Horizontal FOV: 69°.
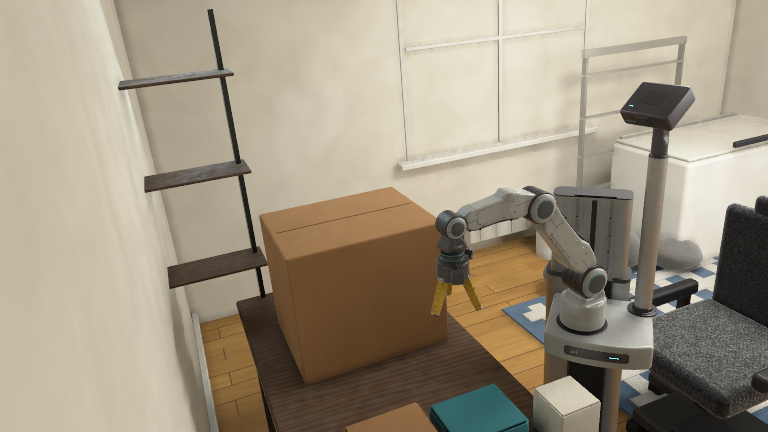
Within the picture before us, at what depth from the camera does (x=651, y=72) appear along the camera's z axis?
4516mm

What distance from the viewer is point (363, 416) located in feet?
5.676

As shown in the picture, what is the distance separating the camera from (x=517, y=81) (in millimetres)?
4065

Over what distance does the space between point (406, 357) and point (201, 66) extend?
2172mm

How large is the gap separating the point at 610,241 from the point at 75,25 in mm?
1589

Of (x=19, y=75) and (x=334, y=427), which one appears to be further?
(x=334, y=427)

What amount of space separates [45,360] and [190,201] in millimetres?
3142

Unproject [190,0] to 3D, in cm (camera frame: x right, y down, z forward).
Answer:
(-107.8, -120.1, 309.7)

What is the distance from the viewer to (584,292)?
1.653 m

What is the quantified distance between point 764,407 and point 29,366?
10.100 feet

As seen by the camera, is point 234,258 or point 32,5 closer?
point 32,5

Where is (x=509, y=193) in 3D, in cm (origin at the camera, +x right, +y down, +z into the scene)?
(32.7, -5.9, 144.9)

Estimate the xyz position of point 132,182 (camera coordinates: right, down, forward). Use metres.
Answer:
(-0.731, -0.097, 1.615)

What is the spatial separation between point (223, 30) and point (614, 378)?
2.700 meters

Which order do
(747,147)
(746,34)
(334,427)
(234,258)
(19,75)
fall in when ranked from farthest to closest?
(746,34)
(747,147)
(234,258)
(334,427)
(19,75)

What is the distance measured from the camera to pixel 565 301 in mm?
1727

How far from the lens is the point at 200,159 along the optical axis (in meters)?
3.391

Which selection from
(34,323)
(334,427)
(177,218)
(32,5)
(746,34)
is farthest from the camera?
(746,34)

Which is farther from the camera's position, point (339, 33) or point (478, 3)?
point (478, 3)

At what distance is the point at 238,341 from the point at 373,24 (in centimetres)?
217.7

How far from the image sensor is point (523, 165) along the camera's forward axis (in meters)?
4.328

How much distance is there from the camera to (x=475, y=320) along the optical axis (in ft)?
11.469

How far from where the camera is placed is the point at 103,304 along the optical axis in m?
0.754
